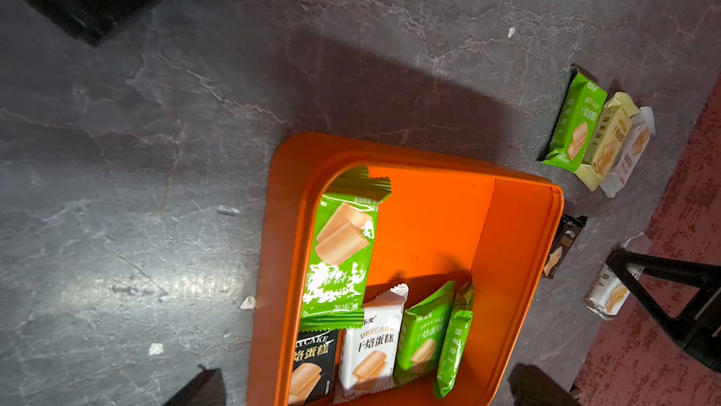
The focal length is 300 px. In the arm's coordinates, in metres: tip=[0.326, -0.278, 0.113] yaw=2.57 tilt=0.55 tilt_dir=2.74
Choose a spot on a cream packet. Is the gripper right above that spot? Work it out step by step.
Cream packet: at (367, 361)
Going straight down, the gripper lands at: (279, 244)
Error right in the picture ~ 0.048 m
Error up in the picture ~ -0.095 m
Picture right, in the arm's axes = (cos(yaw), sin(yaw)) = (cos(2.57), sin(2.57)) = (-0.841, 0.541)
Picture up, in the arm's axes = (-sin(yaw), cos(yaw)) = (-0.541, -0.841)
Move = error right * picture right + error up * picture up = 0.048 * (-0.841, 0.541) + (-0.095) * (-0.541, -0.841) = (0.011, 0.106) m
Goal = tip + move = (0.326, -0.278) + (0.011, 0.106) = (0.337, -0.172) m
Distance to move = sqrt(0.011**2 + 0.106**2) = 0.107 m
Lined up (within 0.02 m)? 0.107 >= 0.02, so no
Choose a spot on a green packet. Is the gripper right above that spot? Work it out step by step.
Green packet: at (424, 321)
Going straight down, the gripper lands at: (279, 244)
Error right in the picture ~ 0.097 m
Error up in the picture ~ -0.080 m
Picture right, in the arm's axes = (cos(yaw), sin(yaw)) = (cos(2.57), sin(2.57)) = (-0.841, 0.541)
Picture up, in the arm's axes = (-sin(yaw), cos(yaw)) = (-0.541, -0.841)
Move = error right * picture right + error up * picture up = 0.097 * (-0.841, 0.541) + (-0.080) * (-0.541, -0.841) = (-0.038, 0.120) m
Goal = tip + move = (0.326, -0.278) + (-0.038, 0.120) = (0.288, -0.158) m
Distance to move = sqrt((-0.038)**2 + 0.120**2) = 0.126 m
Lined up (within 0.02 m)? 0.126 >= 0.02, so no
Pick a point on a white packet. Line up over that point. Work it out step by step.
White packet: at (637, 138)
Going straight down, the gripper lands at: (279, 244)
Error right in the picture ~ 0.395 m
Error up in the picture ~ 0.026 m
Picture right, in the arm's axes = (cos(yaw), sin(yaw)) = (cos(2.57), sin(2.57)) = (-0.841, 0.541)
Picture up, in the arm's axes = (-sin(yaw), cos(yaw)) = (-0.541, -0.841)
Move = error right * picture right + error up * picture up = 0.395 * (-0.841, 0.541) + 0.026 * (-0.541, -0.841) = (-0.346, 0.192) m
Goal = tip + move = (0.326, -0.278) + (-0.346, 0.192) = (-0.020, -0.086) m
Distance to move = sqrt((-0.346)**2 + 0.192**2) = 0.396 m
Lined up before moving (within 0.02 m)? 0.396 >= 0.02, so no
